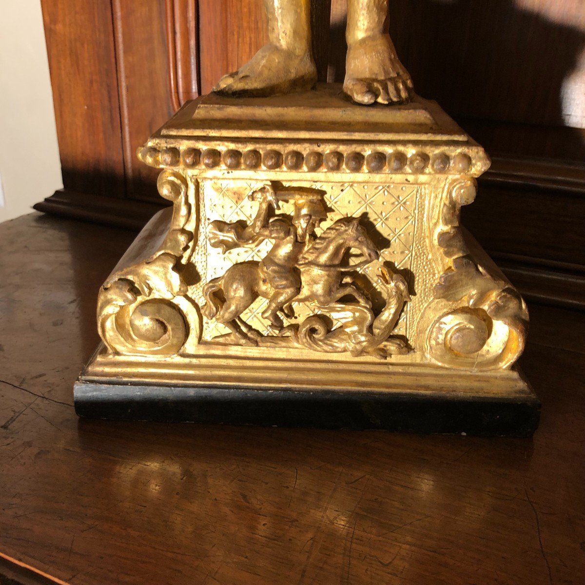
depth reading for the carved pedestal (cm) ... 59
sensor-to-rearing horse distance (cm) ... 59
range to the surface at column 565, row 298 (cm) ... 80
nearest pick (the surface at column 87, row 305, the surface at column 384, row 163) ... surface at column 384, row 163
range to the black painted plinth (cm) ... 61
distance between the black painted plinth at column 310, row 408 and the carved pedestal at column 310, row 278 (cm) ... 8
distance from the rearing horse at column 310, row 270 to the surface at column 565, row 298 (cm) ... 30
Euclidean the surface at column 357, row 470–the surface at column 384, row 163 (cm) ... 18
